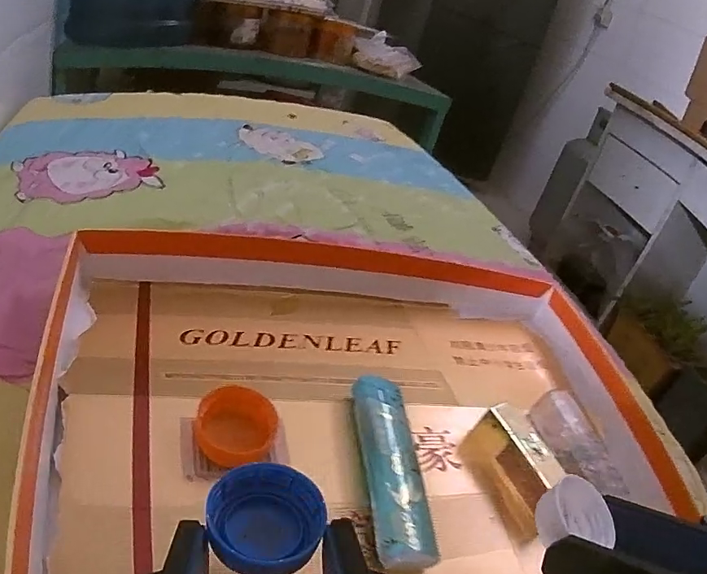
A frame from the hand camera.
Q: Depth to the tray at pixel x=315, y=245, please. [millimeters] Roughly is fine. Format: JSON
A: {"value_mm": 268}
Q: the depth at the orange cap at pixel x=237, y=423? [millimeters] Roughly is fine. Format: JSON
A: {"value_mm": 178}
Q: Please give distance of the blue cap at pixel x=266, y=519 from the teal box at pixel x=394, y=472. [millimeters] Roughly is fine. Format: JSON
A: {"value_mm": 73}
